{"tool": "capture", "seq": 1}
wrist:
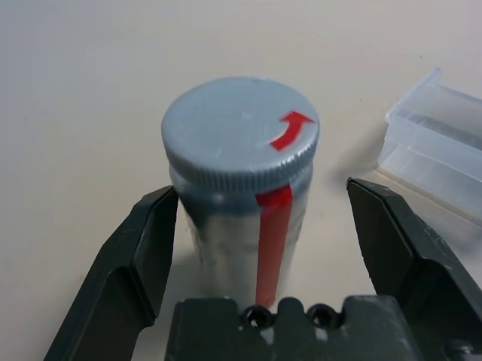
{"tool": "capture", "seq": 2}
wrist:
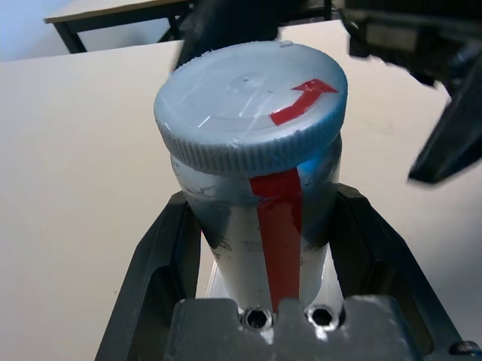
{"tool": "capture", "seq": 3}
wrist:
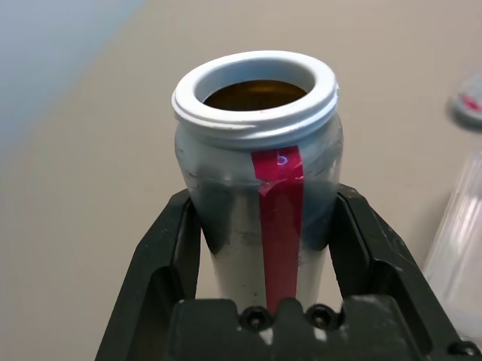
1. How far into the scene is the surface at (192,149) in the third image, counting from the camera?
Roughly 82 millimeters from the viewpoint.
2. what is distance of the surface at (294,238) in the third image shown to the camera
I'd say 91 millimeters.
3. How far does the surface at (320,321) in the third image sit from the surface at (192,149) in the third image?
Somewhere around 53 millimeters.
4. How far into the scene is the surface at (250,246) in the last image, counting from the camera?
The surface at (250,246) in the last image sits about 92 millimeters away.
